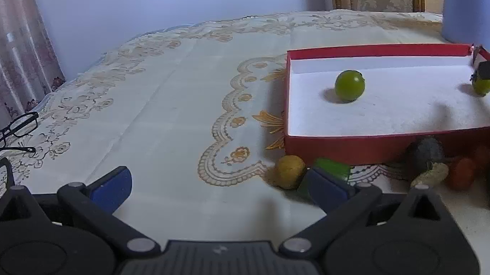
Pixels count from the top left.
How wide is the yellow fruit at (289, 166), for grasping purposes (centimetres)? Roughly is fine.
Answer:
2
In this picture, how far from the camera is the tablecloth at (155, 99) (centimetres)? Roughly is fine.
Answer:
38
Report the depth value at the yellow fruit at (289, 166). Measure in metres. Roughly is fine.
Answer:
0.19
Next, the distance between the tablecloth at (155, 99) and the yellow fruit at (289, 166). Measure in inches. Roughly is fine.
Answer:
10
